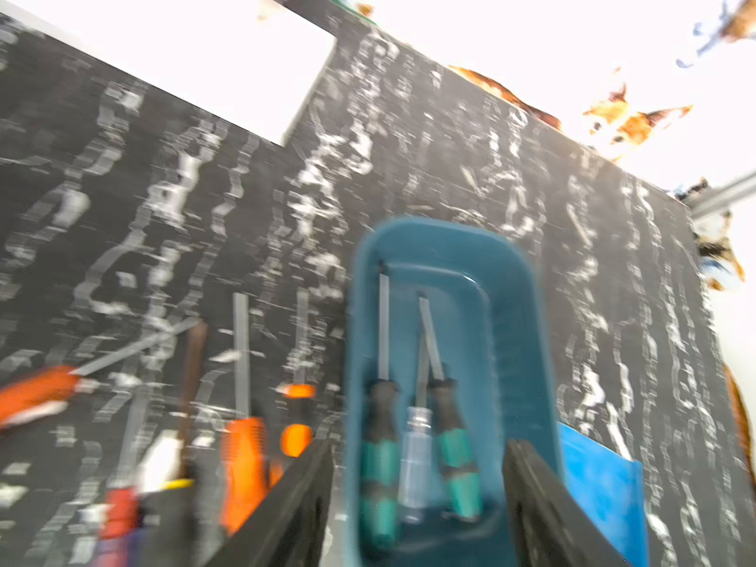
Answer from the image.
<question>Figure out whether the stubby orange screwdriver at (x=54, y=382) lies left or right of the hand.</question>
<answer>left</answer>
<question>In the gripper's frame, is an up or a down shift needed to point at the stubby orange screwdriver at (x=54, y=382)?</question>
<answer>down</answer>
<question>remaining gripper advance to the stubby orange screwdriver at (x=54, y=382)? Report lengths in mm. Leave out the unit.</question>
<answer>85</answer>
